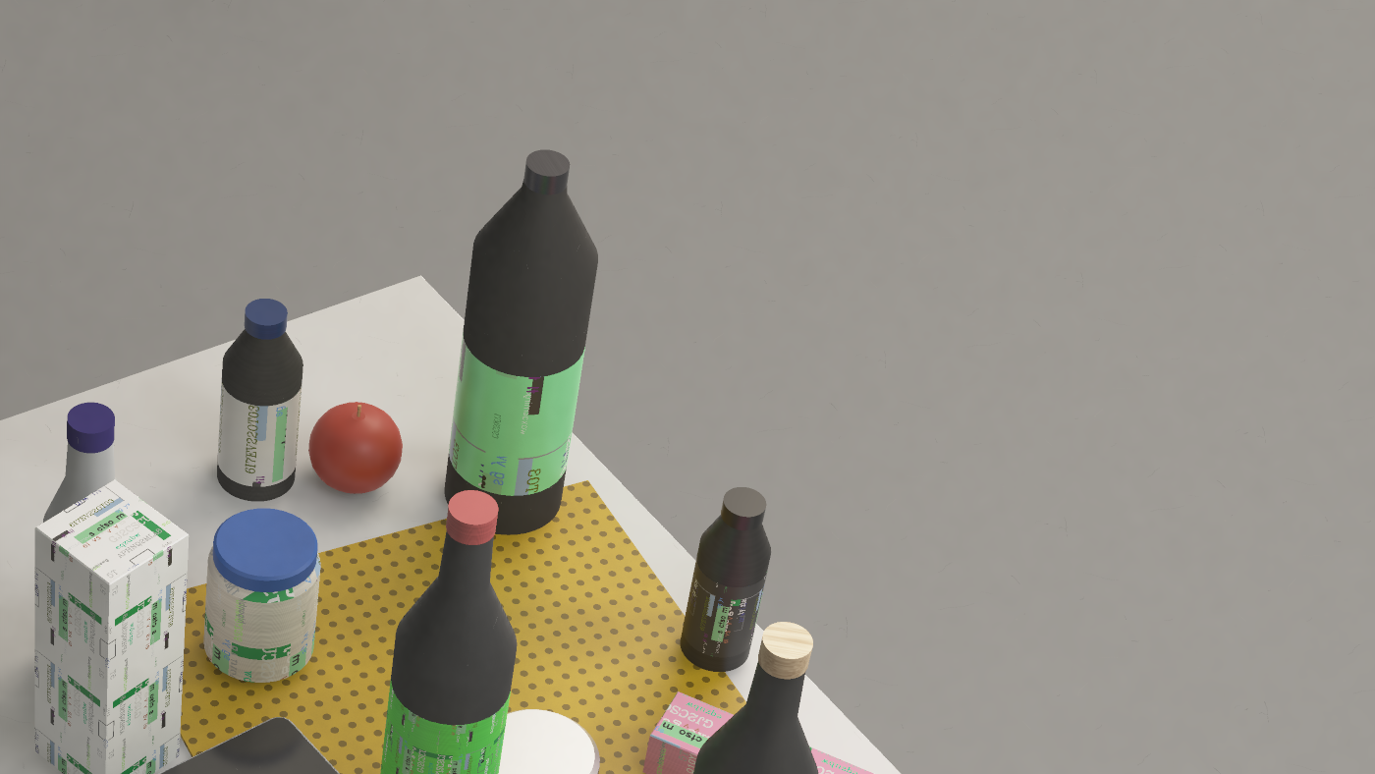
**In this picture, how far from the camera is the jar at pixel (261, 595)?**
Around 203 cm

**How far back from the lens is the box at pixel (109, 635)?**
Around 188 cm

**Guess how far the bottle at pixel (453, 658) is from the lens.**
Around 185 cm

**Determine whether the spot at (710, 664) or the spot at (815, 271) is closer to the camera.**
The spot at (710, 664)

**Find the depth of the spot at (697, 629).**
Around 213 cm

